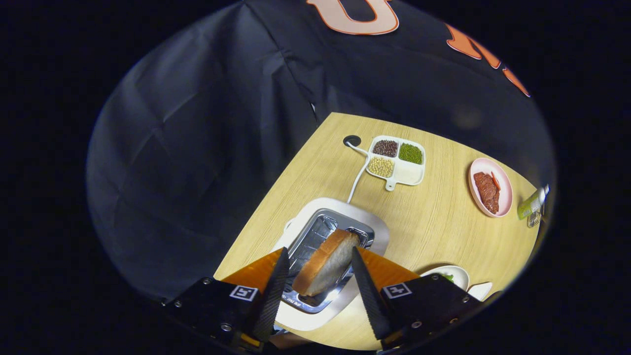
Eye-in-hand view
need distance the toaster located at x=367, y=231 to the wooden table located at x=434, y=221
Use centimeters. 23.7 cm
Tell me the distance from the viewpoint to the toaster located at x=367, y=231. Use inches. Its depth is about 6.9 in.
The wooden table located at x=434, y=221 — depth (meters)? Approximately 0.291 m.
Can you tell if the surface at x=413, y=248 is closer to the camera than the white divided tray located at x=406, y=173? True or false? True
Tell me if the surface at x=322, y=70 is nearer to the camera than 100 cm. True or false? True
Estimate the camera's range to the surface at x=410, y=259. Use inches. About 10.5 in from the camera.
